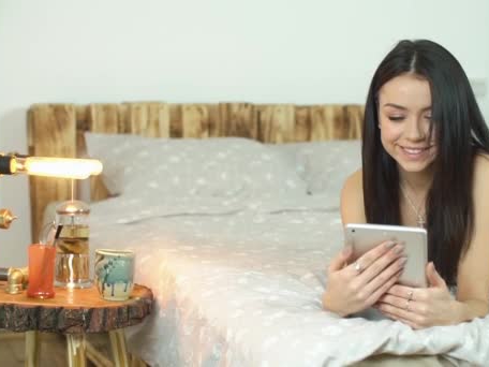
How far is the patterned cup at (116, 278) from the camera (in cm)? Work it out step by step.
Endpoints: (113, 249), (113, 301)
Actual size ≈ 11.6 cm
Apparent size = 301 − 249 = 52 px
Focal length ≈ 930 px
Depth = focal length × actual size / apparent size = 930 × 11.6 / 52 = 207.5 cm
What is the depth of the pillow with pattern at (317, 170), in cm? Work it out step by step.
Endpoints: (275, 147), (360, 142)
Actual size ≈ 32.3 cm
Apparent size = √((360 − 275)² + (147 − 142)²) = 85 px
Depth = focal length × actual size / apparent size = 930 × 32.3 / 85 = 353.4 cm
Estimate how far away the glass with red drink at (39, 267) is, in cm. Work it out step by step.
Endpoints: (41, 243), (39, 298)
Actual size ≈ 12.7 cm
Apparent size = √((41 − 39)² + (298 − 243)²) = 55 px
Depth = focal length × actual size / apparent size = 930 × 12.7 / 55 = 214.7 cm
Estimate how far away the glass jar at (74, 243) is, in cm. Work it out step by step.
Endpoints: (72, 200), (73, 288)
Actual size ≈ 21.5 cm
Apparent size = √((73 − 72)² + (288 − 200)²) = 88 px
Depth = focal length × actual size / apparent size = 930 × 21.5 / 88 = 227.2 cm
